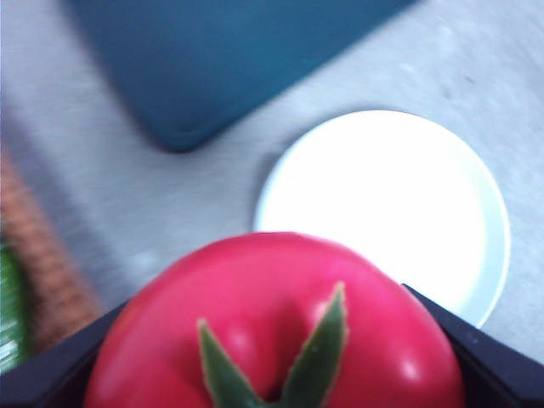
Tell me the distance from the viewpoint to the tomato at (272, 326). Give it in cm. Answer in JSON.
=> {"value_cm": 7.5}
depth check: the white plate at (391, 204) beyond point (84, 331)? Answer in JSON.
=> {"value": true}
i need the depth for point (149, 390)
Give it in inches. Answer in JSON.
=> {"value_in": 2.8}
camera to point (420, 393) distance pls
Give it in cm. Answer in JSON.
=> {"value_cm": 7.2}
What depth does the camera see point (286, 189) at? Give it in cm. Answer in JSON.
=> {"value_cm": 28.8}
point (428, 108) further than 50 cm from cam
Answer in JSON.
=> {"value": false}
